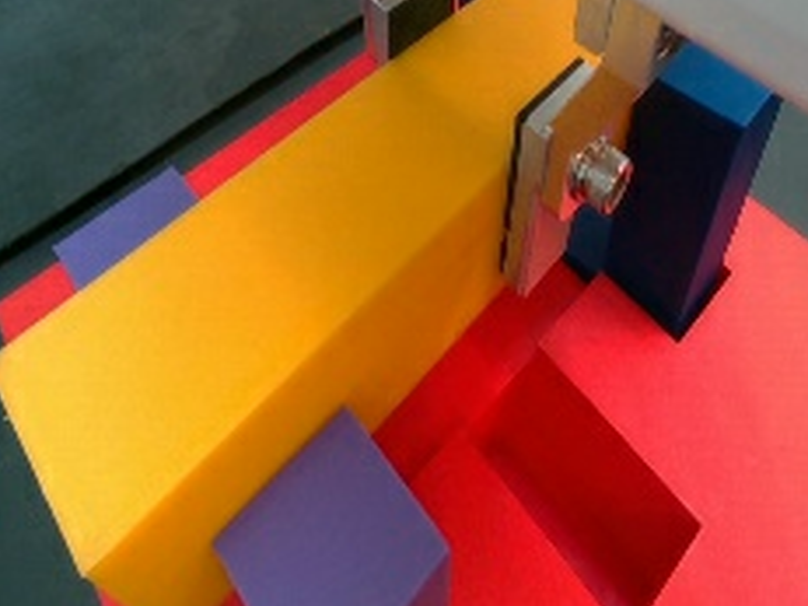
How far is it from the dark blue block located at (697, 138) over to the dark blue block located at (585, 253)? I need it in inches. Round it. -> 3 inches
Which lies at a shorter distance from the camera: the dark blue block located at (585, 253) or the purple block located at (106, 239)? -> the purple block
